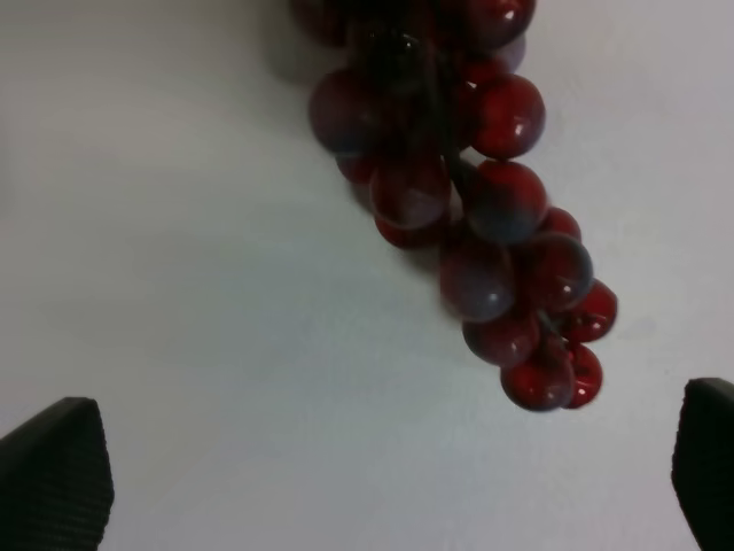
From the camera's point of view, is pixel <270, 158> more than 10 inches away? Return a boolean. False
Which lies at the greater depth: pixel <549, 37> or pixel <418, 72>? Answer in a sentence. That's pixel <549, 37>.
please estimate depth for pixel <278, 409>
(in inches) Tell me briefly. About 8.0 inches from the camera.
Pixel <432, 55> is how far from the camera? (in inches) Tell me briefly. 5.7 inches.
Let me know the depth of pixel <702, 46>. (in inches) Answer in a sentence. The camera is 7.2 inches from pixel <702, 46>.
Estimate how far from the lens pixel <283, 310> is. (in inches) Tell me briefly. About 7.5 inches.
